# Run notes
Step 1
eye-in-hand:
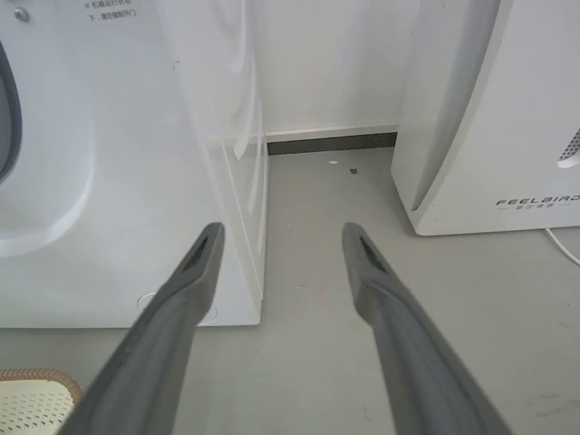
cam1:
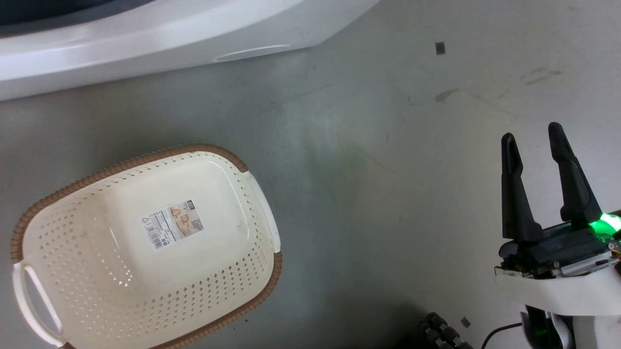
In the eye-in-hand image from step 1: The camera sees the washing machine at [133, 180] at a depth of 10.2 in.
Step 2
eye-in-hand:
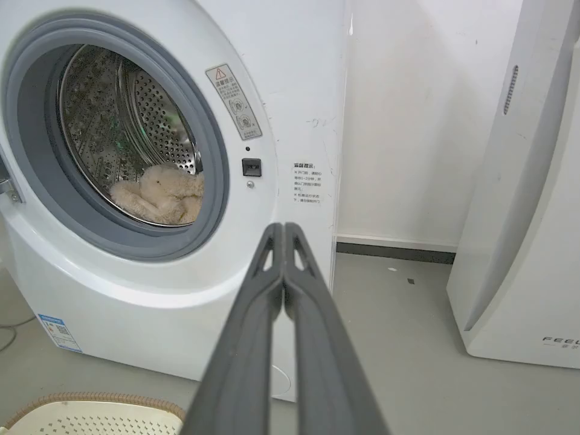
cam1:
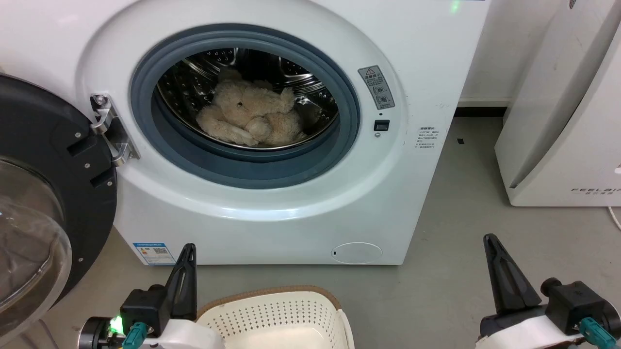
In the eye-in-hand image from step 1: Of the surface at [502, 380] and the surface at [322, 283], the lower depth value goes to the surface at [502, 380].
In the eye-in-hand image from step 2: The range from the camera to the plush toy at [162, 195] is 22.7 in.
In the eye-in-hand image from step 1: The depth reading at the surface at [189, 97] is 8.3 in.
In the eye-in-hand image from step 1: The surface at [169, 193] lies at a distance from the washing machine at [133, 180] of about 1.3 in.
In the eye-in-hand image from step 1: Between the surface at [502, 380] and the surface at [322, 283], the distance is 11.9 in.
